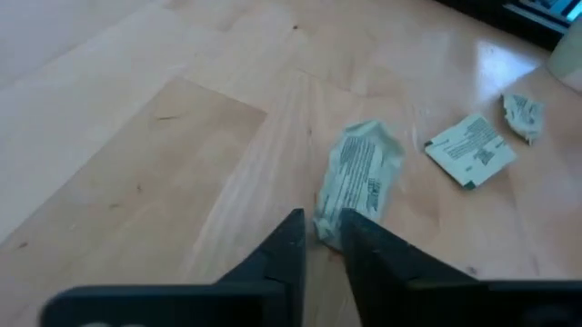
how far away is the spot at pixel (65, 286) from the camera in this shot 8.1 centimeters.
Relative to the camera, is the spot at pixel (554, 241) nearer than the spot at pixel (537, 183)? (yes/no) Yes.
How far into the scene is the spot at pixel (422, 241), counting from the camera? 12.4 centimeters.
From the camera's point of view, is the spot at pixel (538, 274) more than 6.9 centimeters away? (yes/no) Yes.
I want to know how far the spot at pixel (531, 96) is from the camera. 24.5 centimeters.
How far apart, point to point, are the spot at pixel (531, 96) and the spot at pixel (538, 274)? 18.2 centimeters.
